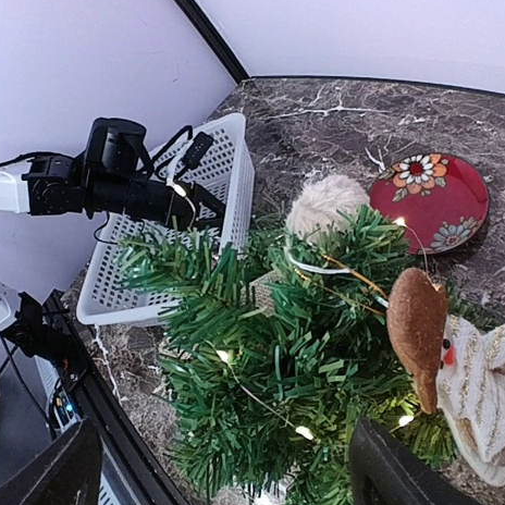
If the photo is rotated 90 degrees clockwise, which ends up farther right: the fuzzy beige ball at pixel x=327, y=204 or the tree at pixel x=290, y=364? the fuzzy beige ball
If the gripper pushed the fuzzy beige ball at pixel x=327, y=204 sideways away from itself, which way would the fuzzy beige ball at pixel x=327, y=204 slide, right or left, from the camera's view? right
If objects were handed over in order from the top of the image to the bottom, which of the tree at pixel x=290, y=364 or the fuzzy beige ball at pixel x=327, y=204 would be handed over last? the tree
